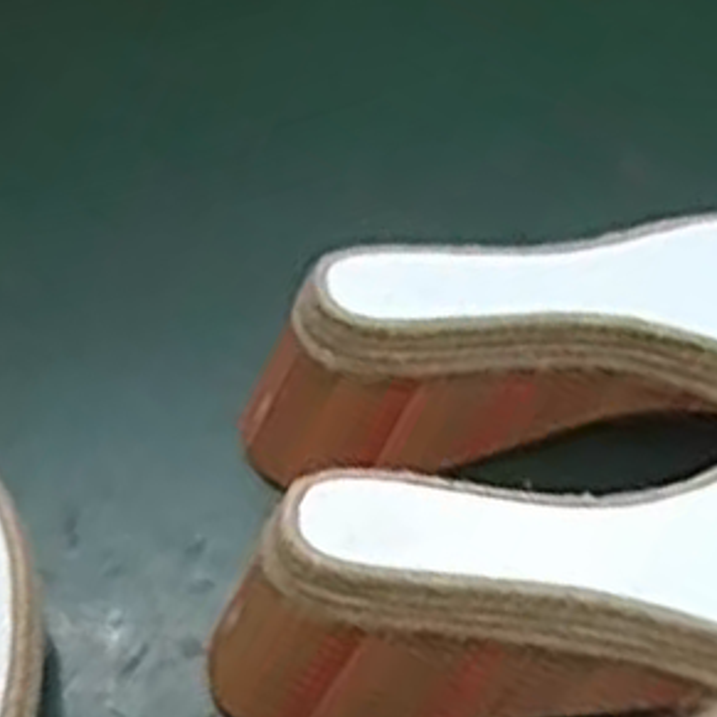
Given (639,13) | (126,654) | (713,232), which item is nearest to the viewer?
(126,654)

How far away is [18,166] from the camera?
0.645m

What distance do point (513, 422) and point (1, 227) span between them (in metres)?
0.220

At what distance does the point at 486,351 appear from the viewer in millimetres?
499

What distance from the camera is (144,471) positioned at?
0.536 m

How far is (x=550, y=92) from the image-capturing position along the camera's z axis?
0.694 m

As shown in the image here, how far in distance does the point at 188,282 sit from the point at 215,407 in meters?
0.067

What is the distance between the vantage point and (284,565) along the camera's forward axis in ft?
1.395

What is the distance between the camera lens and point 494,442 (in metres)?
0.519

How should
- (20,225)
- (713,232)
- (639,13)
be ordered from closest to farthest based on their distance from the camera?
(713,232), (20,225), (639,13)

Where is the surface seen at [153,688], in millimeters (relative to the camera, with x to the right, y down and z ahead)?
(-60, 97, 470)

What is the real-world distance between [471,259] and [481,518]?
0.101 meters

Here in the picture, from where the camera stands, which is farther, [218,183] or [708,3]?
[708,3]

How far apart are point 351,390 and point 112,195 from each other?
0.626ft

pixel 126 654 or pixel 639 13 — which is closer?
pixel 126 654

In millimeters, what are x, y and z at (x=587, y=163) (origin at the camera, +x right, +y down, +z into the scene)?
(94, -80, 667)

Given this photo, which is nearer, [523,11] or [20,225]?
[20,225]

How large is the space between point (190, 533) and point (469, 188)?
0.213m

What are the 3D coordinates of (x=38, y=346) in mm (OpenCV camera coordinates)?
(-114, -4, 574)

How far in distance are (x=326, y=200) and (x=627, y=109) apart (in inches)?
5.41

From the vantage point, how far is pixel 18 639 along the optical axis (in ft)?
1.450

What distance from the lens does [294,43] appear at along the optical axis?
716 mm

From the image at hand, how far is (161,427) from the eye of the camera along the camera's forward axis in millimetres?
553
